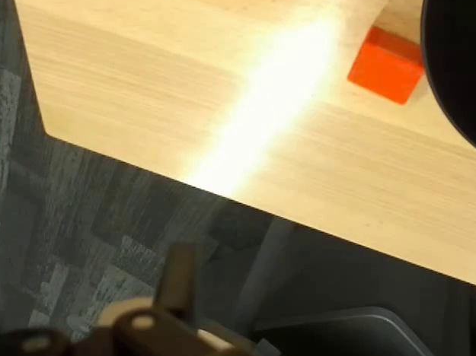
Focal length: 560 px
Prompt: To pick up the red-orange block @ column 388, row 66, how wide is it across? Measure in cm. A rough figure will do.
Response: roughly 4 centimetres

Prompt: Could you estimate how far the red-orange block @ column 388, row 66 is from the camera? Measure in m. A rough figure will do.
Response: It's about 0.31 metres away.

